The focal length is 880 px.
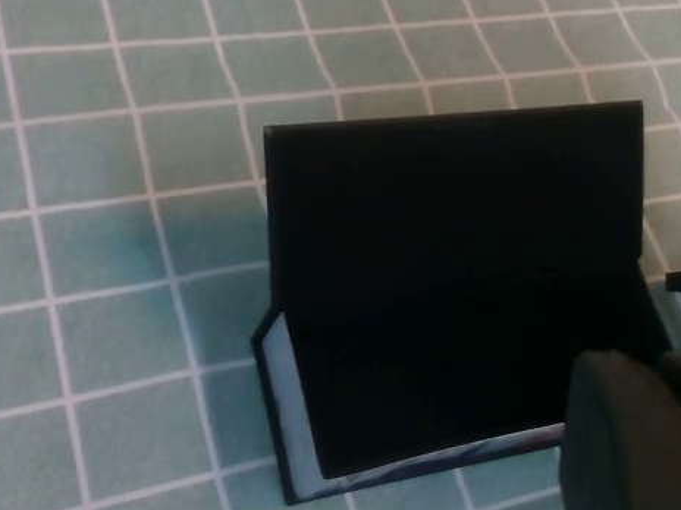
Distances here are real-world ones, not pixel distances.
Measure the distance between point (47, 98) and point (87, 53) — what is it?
0.032m

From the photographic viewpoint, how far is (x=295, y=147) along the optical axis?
32.2 cm

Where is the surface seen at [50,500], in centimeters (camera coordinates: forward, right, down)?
(31.9, -10.4, 8.8)

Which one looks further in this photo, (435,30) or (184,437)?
(435,30)

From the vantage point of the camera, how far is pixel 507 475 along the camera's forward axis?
14.42 inches

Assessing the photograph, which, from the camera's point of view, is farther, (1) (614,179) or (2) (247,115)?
(2) (247,115)

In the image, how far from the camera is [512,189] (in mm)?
349

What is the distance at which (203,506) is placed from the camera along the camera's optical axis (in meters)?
0.331

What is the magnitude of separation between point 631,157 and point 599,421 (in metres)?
0.286

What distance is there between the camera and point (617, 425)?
9.2 cm

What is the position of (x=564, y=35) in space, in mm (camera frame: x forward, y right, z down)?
(486, 121, -120)

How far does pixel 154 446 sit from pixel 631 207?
0.212m

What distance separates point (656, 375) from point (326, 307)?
0.231 metres

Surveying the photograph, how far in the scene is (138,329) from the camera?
1.163 ft

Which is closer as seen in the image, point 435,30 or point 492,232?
point 492,232

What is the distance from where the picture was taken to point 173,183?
388 millimetres

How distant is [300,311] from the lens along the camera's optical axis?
32.9 cm
